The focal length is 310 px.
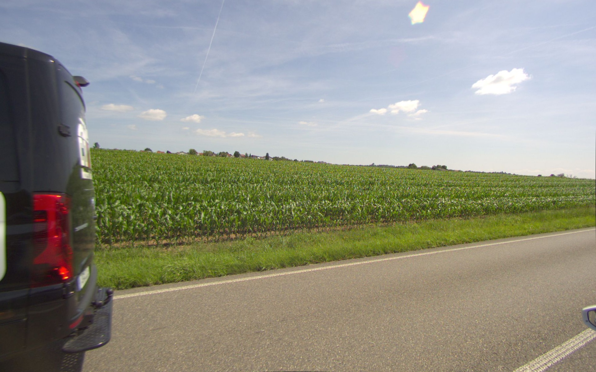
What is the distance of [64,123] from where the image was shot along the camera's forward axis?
2006 millimetres

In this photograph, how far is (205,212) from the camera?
2.39 m

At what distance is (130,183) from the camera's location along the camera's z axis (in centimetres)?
213

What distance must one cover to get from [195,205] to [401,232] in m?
9.12

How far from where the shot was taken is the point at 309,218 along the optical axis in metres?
10.2

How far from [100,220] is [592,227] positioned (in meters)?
17.6

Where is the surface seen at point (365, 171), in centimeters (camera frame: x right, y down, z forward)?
(791, -192, 3696)

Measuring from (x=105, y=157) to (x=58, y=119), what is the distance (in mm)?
344

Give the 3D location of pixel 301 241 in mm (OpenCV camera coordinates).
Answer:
(25, 1441, 8516)

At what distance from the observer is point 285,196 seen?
475 inches

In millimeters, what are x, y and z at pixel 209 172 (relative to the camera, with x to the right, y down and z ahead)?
(-733, -124, 2471)

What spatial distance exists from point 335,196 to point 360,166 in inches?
1264

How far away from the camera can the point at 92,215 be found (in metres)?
2.03

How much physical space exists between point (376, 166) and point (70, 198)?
49.2m

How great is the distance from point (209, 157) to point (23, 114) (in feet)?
3.86

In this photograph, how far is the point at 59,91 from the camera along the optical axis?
2009 millimetres

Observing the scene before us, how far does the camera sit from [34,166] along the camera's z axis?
190 centimetres

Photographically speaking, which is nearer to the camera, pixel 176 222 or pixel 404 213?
pixel 176 222

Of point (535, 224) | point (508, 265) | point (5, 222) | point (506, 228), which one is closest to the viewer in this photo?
point (5, 222)

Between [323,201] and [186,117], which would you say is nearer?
[186,117]

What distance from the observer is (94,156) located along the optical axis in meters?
2.07

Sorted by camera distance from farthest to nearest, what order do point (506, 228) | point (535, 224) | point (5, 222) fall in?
point (535, 224)
point (506, 228)
point (5, 222)

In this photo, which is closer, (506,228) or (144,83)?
(144,83)
